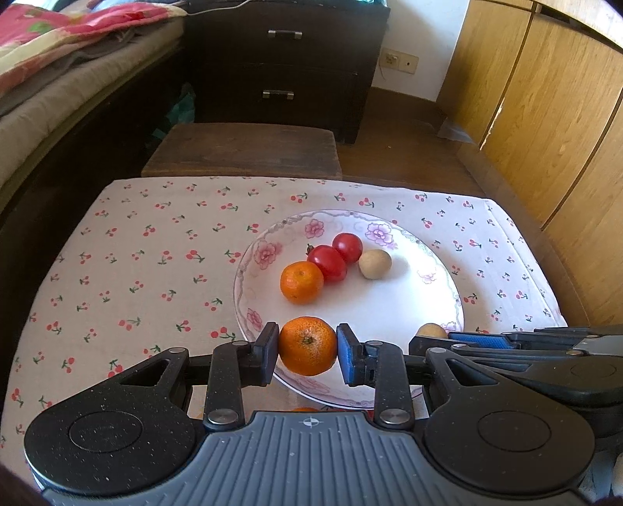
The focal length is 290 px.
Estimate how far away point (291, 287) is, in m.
0.22
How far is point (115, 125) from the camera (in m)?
0.38
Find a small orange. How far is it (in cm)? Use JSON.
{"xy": [308, 343], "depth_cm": 13.9}
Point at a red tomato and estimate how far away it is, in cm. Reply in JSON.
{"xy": [349, 245], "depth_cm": 25.7}
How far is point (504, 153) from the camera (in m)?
0.77
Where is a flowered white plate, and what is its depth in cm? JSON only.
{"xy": [418, 292], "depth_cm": 25.4}
